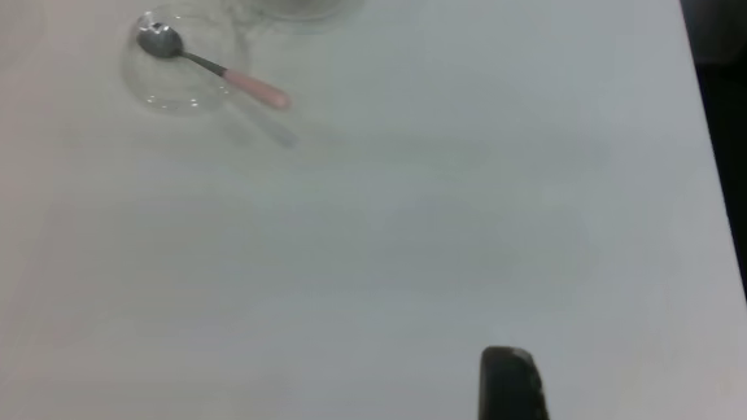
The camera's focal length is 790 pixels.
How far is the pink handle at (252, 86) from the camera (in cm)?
57.4
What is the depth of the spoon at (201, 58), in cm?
56.7
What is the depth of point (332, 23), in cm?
57.2
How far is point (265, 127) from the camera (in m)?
0.528
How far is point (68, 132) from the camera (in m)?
0.518
